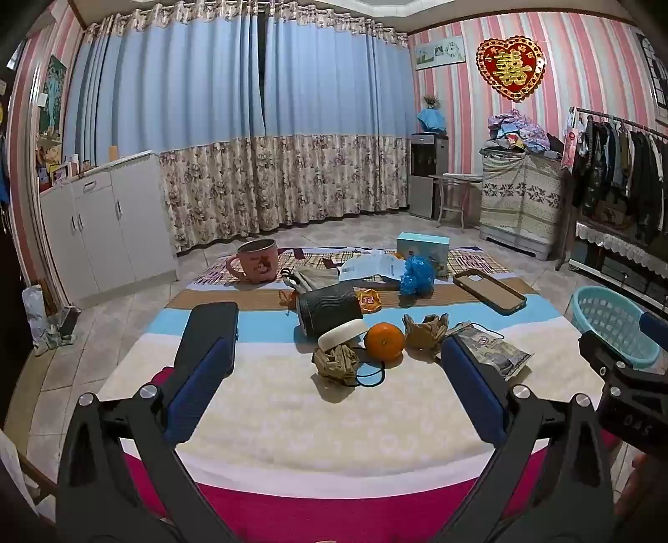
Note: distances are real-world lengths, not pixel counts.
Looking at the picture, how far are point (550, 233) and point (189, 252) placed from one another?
3192mm

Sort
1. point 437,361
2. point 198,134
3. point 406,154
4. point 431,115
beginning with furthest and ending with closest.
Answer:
point 406,154, point 431,115, point 198,134, point 437,361

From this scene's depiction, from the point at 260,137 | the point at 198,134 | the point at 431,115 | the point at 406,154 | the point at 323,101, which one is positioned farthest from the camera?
the point at 406,154

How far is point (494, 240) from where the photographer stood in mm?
2120

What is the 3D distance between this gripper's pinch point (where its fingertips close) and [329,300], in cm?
18.5

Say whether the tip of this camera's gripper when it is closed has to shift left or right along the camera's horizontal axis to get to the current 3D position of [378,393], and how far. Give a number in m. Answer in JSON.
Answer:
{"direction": "right", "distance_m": 0.046}

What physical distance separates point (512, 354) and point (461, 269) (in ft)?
0.965

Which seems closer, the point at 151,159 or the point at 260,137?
the point at 151,159

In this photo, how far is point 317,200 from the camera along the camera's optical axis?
106.10 inches

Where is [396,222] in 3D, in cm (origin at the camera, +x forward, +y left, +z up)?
(275.5, -69.0, 48.0)

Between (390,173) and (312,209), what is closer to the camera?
(312,209)

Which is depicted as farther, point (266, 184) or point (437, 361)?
point (266, 184)

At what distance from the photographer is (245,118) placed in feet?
6.479

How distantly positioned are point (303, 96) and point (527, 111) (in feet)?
7.498

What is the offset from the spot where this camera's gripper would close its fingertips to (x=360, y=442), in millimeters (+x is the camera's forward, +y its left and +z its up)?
(59, -24, -122)

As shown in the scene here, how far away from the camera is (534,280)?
1382 mm

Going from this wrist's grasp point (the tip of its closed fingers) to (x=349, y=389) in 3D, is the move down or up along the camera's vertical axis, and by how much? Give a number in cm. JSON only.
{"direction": "down", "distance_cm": 9.6}

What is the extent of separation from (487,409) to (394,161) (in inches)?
127.07

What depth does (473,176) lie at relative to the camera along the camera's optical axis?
233.2 centimetres

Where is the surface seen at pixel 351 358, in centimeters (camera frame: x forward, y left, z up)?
(25.5, -1.8, -9.5)

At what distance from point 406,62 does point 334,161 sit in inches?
72.17

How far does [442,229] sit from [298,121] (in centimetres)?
182.1

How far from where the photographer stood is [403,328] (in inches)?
13.57

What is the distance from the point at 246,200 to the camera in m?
2.268

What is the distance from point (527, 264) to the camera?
162.2 cm

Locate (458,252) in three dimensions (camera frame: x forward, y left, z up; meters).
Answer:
(0.607, -0.318, 0.035)

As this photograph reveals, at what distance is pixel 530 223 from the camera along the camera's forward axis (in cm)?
169.1
